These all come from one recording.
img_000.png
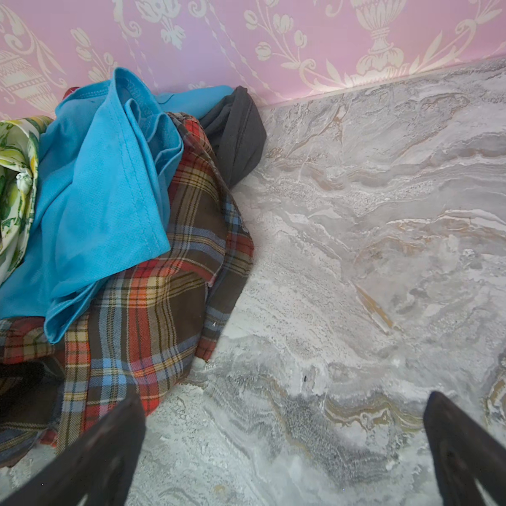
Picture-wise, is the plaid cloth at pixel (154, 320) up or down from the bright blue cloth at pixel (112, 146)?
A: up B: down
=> B: down
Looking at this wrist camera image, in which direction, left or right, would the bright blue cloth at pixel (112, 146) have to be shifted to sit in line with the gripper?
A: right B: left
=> A: right
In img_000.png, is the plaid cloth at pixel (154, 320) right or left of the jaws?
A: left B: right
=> A: left
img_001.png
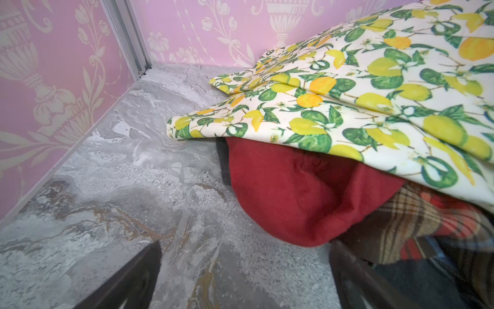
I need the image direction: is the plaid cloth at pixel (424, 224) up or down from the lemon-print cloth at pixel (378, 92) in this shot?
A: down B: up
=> A: down
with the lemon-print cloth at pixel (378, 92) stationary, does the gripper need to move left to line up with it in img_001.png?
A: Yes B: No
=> B: No
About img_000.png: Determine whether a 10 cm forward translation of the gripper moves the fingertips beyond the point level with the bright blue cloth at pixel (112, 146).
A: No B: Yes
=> A: No
